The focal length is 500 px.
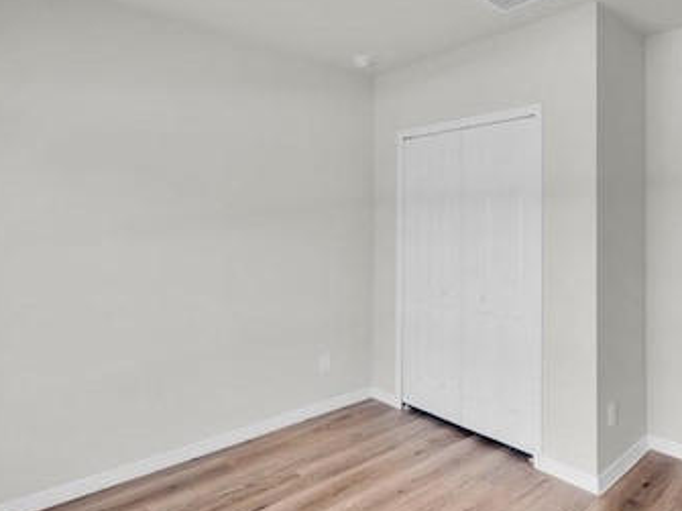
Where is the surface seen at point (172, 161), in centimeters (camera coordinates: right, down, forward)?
(-95, -57, 323)

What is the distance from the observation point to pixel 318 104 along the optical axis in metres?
3.78

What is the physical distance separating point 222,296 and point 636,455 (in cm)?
275

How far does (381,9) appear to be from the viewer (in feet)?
9.12

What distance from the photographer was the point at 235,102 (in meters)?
3.43

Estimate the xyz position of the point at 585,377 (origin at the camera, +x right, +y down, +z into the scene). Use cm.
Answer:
(136, 67, 259)

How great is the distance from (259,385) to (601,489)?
2.22 m

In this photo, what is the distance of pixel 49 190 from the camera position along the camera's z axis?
114 inches

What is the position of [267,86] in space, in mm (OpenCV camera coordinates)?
(-458, -1168, 3541)

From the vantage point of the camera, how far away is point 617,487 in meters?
2.58

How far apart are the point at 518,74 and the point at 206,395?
278 cm

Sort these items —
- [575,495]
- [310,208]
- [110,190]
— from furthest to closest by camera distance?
[310,208] > [110,190] > [575,495]

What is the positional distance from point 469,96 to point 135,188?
6.91 feet

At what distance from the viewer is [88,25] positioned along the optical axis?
2.95m

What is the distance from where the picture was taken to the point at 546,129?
2720 mm

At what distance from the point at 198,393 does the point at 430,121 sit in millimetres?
2360

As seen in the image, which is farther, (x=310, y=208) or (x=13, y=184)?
(x=310, y=208)

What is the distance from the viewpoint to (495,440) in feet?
10.5

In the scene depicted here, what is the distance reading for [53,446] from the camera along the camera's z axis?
2.99 m

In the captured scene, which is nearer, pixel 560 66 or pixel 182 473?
pixel 560 66

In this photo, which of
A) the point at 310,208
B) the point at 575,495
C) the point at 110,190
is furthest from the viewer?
the point at 310,208

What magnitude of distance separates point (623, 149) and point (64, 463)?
3.49m

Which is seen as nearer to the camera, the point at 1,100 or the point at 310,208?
the point at 1,100
